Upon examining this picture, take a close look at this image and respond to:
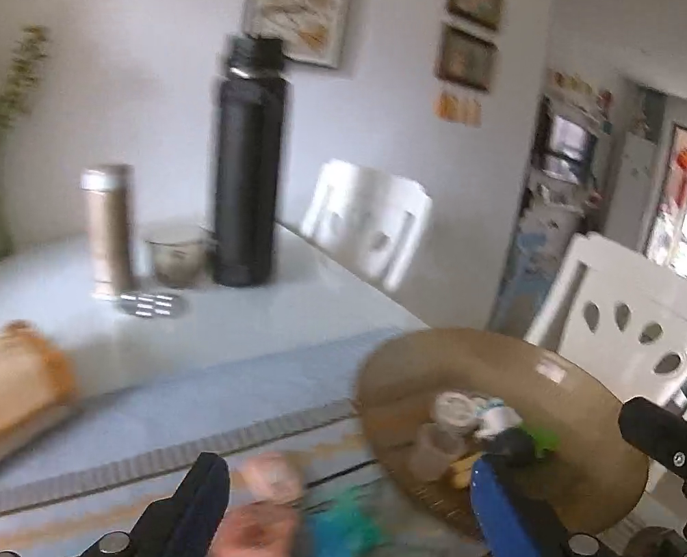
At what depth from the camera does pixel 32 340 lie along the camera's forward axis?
0.316m

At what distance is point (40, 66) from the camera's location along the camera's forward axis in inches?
25.34

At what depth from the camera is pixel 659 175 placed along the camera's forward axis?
4.021 meters

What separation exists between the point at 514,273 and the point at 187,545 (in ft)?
6.813

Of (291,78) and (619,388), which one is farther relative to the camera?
(291,78)

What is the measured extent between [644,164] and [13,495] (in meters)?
5.623

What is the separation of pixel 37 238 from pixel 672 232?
6126 millimetres

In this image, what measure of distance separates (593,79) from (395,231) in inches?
172.88

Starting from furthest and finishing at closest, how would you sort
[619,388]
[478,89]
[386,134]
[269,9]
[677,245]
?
[677,245] → [478,89] → [386,134] → [269,9] → [619,388]

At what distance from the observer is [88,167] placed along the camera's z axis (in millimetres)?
802

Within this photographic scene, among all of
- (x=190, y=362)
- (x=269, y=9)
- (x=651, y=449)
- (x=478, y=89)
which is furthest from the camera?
(x=478, y=89)

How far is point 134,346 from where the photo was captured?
45.6 cm

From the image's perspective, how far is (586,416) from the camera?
355mm

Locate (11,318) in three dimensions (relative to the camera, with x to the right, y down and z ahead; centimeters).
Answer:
(-48.9, 3.5, 47.9)

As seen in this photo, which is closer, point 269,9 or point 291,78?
point 269,9

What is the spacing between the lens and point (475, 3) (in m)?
1.163

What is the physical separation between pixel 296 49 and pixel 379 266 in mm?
605

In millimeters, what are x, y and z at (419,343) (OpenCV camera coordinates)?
(76, 64, 413)

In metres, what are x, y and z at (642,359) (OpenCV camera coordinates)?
(0.514, 0.116, 0.581)

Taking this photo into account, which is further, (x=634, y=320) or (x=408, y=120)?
(x=408, y=120)

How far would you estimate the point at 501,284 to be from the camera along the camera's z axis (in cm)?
191.5

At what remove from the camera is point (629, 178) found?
4129mm

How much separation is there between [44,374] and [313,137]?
948mm
